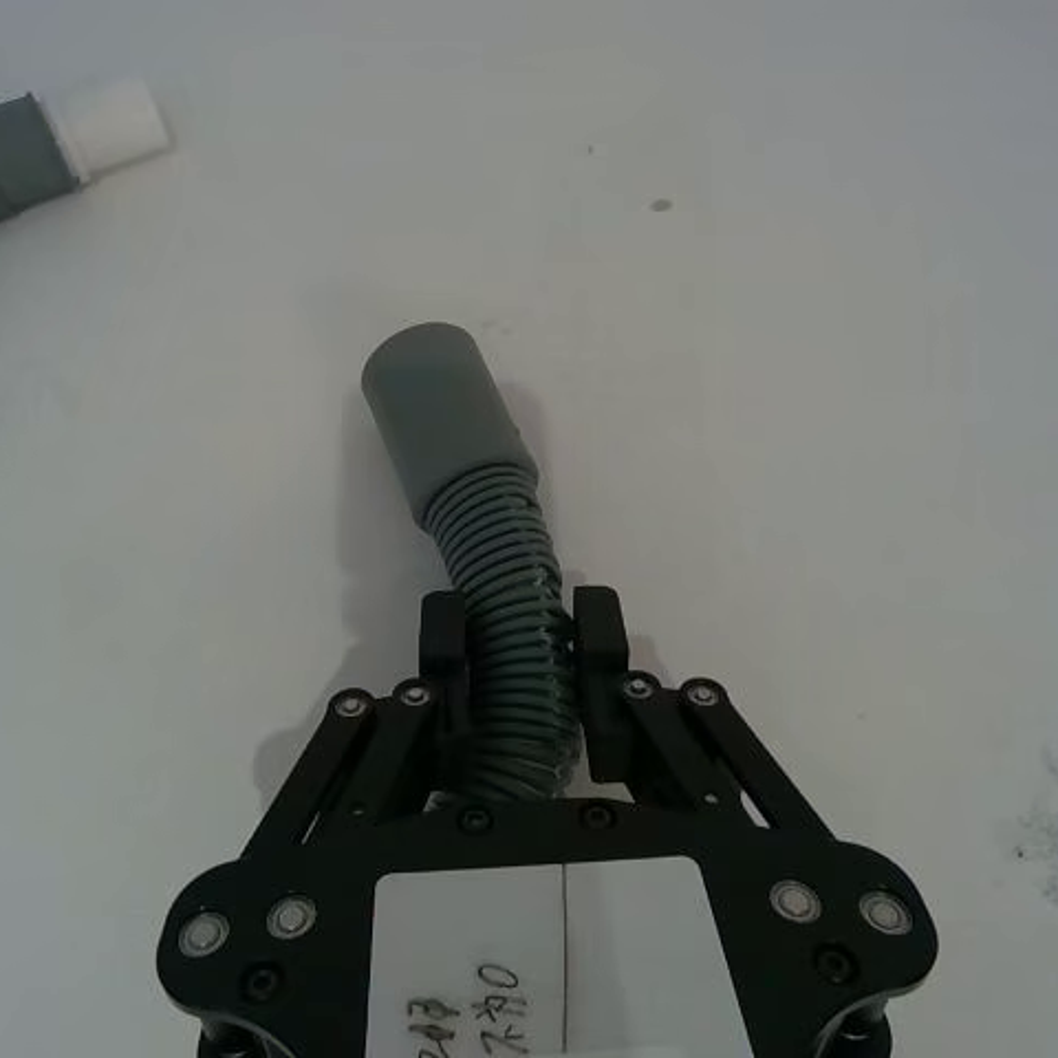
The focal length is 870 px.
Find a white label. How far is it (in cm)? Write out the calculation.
Location: (565, 948)
Opposite edges: (373, 957), (721, 957)
Span in the image = 721 - 373 = 348 px
Actual span: about 3.9 cm
Distance = focal length * actual span / span in the image = 870 * 3.9 / 348 = 9.8 cm
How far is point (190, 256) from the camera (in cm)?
21.5
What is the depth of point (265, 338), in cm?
20.5
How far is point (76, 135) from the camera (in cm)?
21.7
